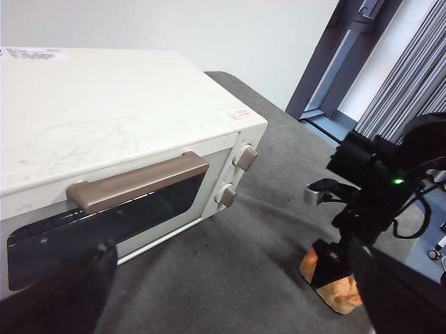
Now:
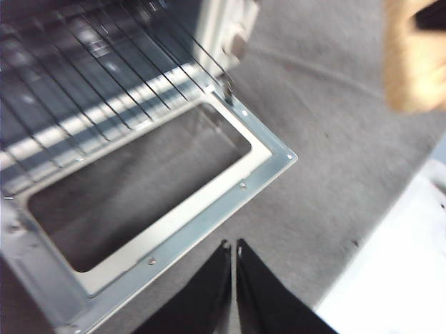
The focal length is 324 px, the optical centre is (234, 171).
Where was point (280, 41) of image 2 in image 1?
[256, 190]
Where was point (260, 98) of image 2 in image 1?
[242, 238]
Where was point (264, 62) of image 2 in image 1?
[244, 207]
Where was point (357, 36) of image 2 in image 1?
hidden
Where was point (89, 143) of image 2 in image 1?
hidden
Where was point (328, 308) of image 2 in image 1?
out of view
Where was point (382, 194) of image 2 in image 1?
[355, 332]
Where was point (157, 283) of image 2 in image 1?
out of view
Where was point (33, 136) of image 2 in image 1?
hidden
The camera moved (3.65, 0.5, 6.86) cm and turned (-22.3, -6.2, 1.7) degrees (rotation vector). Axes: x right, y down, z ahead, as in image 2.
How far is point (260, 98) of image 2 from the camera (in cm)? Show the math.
Same point in image 1: (242, 238)
Lens distortion: small
Without the rotation = (242, 238) rotated by (22.3, 6.2, -1.7) degrees = (278, 109)
Disparity in x = 278 - 260 = 18 px
Pixels from centre = 278 - 234 = 44 px
Depth = (focal length · move right - pixels from centre · move ahead) / disparity = (324 · 3.65 - 44 · 6.86) / 18 = (1182.6 - 301.84) / 18 = 880.76 / 18 = 48.9 cm
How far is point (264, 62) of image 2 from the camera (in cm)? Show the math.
Same point in image 1: (244, 207)
Lens distortion: small
Without the rotation = (244, 207) rotated by (22.3, 6.2, -1.7) degrees = (280, 77)
Disparity in x = 280 - 264 = 16 px
Pixels from centre = 280 - 234 = 46 px
Depth = (focal length · move right - pixels from centre · move ahead) / disparity = (324 · 3.65 - 46 · 6.86) / 16 = (1182.6 - 315.56) / 16 = 867.04 / 16 = 54.2 cm
